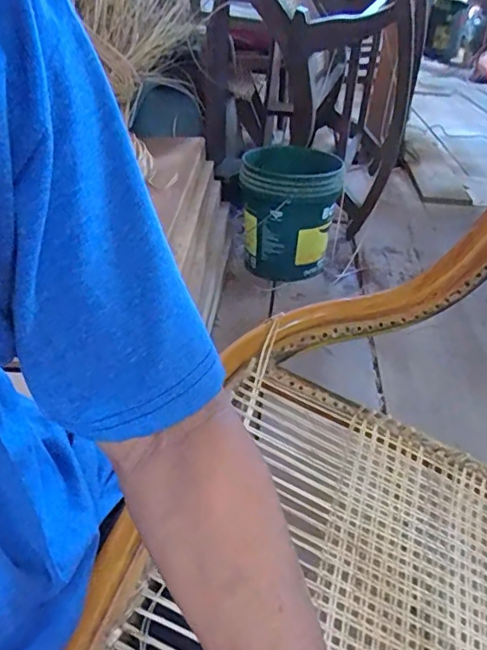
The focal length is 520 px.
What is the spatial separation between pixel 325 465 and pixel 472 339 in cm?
95.3

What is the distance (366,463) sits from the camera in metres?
0.526

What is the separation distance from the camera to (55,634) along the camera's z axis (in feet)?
1.077

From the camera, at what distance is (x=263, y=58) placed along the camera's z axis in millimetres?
2171

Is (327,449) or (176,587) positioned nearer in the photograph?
(176,587)

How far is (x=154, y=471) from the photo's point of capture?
29.0 centimetres

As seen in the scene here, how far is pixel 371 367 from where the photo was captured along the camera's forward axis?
1260mm

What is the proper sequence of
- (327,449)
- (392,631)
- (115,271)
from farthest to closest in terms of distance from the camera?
(327,449), (392,631), (115,271)

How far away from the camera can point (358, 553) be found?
1.501 ft

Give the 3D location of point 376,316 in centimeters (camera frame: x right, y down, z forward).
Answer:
(14.9, -0.9, 58.1)

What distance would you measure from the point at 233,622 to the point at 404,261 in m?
1.553

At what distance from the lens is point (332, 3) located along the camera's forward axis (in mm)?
1824

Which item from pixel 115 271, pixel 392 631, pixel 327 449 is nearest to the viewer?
pixel 115 271

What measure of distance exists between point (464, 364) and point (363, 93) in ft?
4.280

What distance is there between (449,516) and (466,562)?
0.145ft

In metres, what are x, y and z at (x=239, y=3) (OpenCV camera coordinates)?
(-0.011, -0.908, 1.462)

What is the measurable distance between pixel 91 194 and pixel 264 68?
7.370 ft

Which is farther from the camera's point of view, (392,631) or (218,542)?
(392,631)

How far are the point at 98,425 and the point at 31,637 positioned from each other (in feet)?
0.508

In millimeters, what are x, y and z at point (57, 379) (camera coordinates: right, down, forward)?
(-92, 27, 257)

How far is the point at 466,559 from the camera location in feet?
1.632

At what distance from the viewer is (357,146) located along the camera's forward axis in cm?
220.1

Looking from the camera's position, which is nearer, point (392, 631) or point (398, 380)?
point (392, 631)
